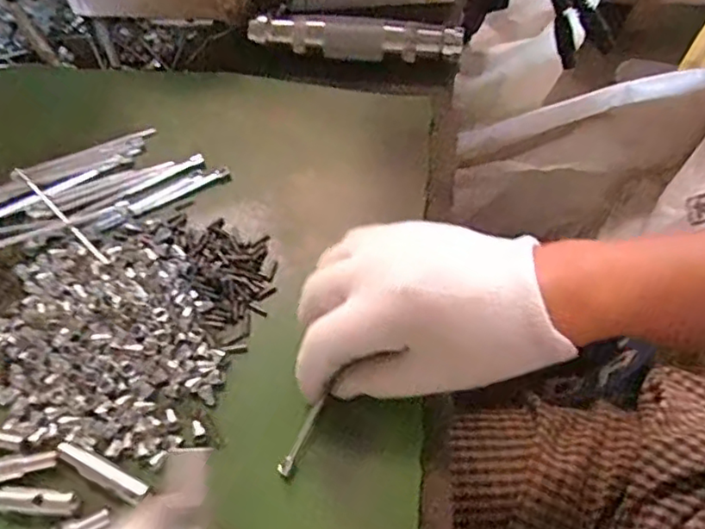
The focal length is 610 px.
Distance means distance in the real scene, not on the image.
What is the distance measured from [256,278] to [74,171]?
0.449 feet

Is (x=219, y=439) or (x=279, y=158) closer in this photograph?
(x=219, y=439)

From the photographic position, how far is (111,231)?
0.35 m

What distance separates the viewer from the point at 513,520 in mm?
415

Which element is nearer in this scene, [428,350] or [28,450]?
[428,350]

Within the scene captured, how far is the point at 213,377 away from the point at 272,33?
9.18 inches

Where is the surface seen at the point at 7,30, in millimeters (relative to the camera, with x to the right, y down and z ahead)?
(-242, -164, 421)

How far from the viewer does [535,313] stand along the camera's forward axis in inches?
10.18

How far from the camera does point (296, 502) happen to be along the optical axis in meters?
0.29

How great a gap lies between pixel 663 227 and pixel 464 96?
21.9 cm

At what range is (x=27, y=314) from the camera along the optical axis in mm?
327

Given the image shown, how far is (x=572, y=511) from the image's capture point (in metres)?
0.41

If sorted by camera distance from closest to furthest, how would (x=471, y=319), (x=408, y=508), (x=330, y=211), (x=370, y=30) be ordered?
(x=471, y=319), (x=408, y=508), (x=370, y=30), (x=330, y=211)

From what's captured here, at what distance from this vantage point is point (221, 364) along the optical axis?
317mm

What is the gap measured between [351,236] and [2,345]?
195 millimetres

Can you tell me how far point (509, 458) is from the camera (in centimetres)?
43.7

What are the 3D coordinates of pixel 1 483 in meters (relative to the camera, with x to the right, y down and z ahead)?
(-0.167, 0.104, 0.286)

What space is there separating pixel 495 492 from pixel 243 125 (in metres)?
0.31

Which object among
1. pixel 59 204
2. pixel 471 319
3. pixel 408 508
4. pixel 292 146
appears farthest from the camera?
pixel 292 146

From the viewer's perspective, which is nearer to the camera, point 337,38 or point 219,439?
point 219,439

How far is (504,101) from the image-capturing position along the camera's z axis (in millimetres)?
601

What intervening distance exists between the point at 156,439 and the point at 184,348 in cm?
4.7

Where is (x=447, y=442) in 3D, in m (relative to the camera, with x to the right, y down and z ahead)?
(0.068, 0.128, 0.442)
